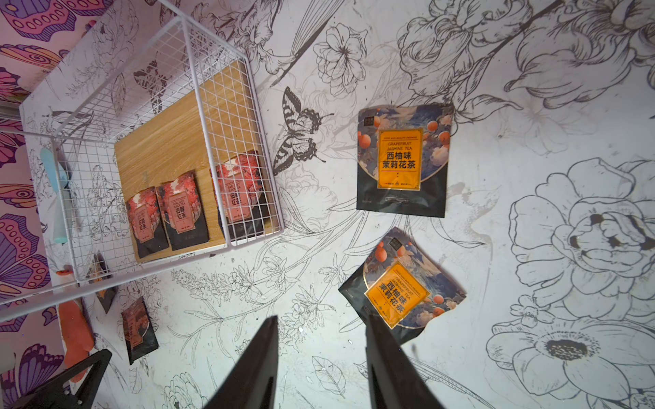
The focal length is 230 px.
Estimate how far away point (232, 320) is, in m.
0.315
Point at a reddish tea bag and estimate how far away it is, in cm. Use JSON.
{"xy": [142, 206], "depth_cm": 35.3}
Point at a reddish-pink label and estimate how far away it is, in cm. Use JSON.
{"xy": [180, 213], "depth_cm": 31.6}
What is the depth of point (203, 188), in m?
0.299
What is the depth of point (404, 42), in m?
0.201
